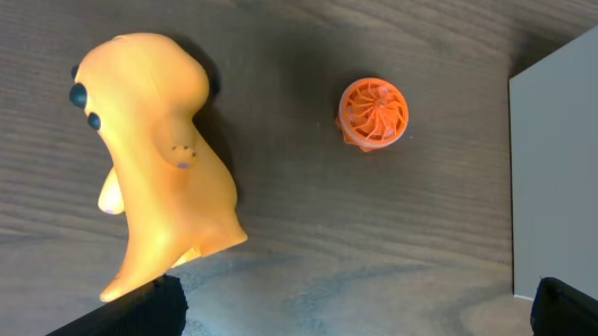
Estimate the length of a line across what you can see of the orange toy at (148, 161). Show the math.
Actual span ≈ 12.8 cm
Endpoints: (120, 37), (173, 266)
Span in pixels = √((173 − 120)² + (266 − 37)²) = 235 px
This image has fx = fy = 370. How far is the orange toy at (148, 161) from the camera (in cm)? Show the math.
Depth = focal length × actual span ÷ span in pixels = 370 × 12.8 ÷ 235 = 20.2 cm
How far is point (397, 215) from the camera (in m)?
0.28
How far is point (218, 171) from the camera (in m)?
0.21
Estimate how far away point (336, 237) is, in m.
0.27
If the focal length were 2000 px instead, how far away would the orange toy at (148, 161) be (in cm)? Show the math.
Depth = focal length × actual span ÷ span in pixels = 2000 × 12.8 ÷ 235 = 108.9 cm
